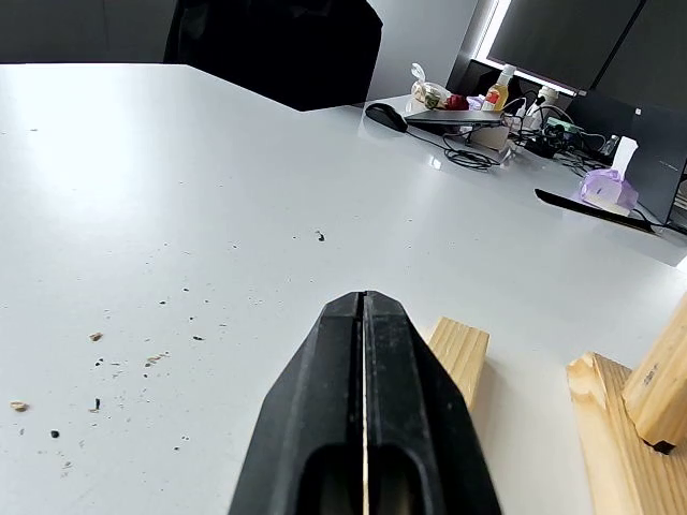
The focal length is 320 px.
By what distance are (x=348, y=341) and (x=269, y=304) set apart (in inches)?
5.79

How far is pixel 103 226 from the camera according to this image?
0.712ft

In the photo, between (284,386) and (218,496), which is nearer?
(284,386)

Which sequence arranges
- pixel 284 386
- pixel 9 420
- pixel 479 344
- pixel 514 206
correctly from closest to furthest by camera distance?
pixel 284 386, pixel 9 420, pixel 479 344, pixel 514 206

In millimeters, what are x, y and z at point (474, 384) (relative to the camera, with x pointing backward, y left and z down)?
(-180, -66, 58)

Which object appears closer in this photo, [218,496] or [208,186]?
[218,496]

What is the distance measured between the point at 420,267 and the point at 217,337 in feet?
0.62

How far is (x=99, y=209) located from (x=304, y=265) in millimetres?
147

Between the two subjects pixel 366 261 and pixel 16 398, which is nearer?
pixel 16 398

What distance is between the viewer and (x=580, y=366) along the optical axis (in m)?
0.23

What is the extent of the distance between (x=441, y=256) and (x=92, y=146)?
0.34 m

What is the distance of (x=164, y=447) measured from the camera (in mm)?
131

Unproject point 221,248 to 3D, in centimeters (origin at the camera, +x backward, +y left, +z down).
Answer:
(-23.8, 9.7, -2.2)

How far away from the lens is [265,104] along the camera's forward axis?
564 millimetres

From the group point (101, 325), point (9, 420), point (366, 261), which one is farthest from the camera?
point (366, 261)

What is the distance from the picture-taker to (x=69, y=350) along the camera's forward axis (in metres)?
0.15

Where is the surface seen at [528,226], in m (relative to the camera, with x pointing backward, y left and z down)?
(-0.474, -0.253, -0.075)

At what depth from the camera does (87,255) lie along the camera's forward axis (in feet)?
0.64

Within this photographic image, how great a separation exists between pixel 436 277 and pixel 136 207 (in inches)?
9.79

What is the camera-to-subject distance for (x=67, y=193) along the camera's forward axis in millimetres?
232

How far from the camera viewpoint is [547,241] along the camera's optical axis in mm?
452

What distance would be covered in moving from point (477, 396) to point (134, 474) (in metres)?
0.18

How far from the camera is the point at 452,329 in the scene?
21.4 centimetres
